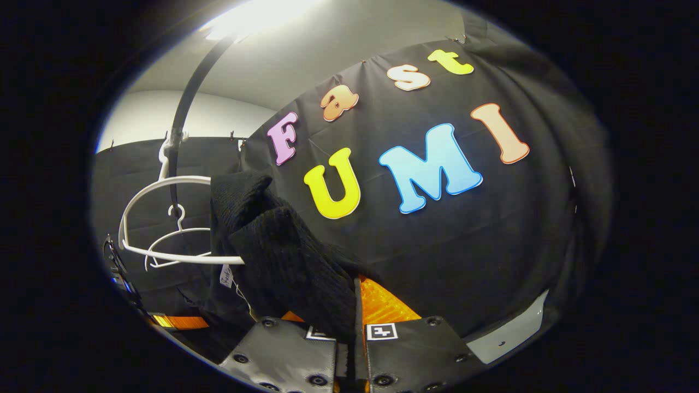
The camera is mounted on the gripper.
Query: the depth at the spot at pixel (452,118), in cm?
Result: about 53.7 centimeters
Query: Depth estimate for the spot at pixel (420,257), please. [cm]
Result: about 61.4 centimeters
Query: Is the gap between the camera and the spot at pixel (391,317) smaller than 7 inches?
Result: yep
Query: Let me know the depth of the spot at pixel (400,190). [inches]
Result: about 25.9 inches
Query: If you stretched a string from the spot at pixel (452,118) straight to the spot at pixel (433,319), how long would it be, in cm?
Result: about 74.2 centimeters
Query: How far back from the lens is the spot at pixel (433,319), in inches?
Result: about 2.5 inches
